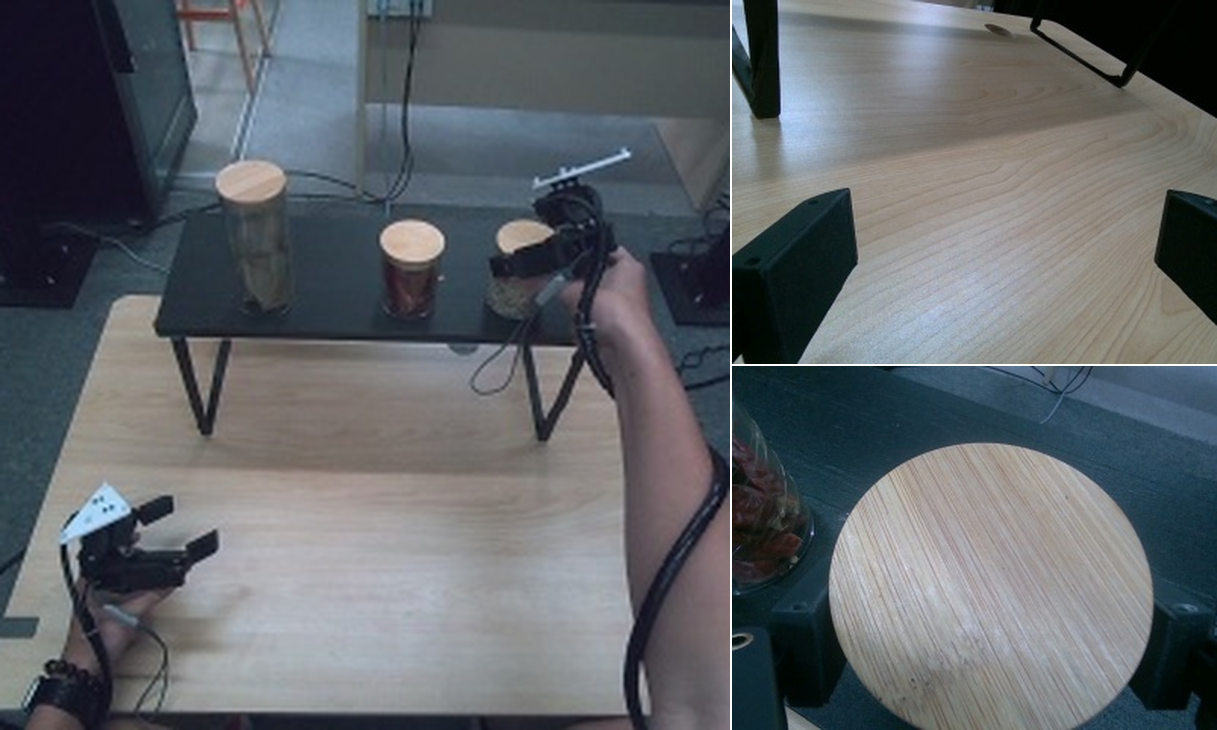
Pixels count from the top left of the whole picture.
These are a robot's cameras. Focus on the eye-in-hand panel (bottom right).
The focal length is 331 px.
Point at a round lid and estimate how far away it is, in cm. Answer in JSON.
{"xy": [987, 563], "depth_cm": 6.7}
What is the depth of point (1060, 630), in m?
0.062
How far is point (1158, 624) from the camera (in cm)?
7.1
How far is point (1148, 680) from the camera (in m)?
0.074
